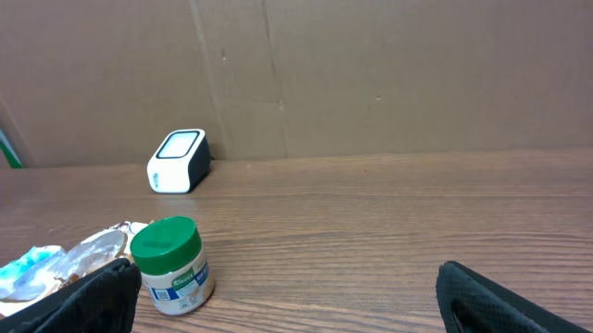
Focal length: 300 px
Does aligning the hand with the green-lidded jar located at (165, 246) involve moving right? no
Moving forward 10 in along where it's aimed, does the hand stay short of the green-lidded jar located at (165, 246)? no
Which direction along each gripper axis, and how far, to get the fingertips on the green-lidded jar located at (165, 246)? 4.9 in to the left; 4.8 in down; 6.2 in forward
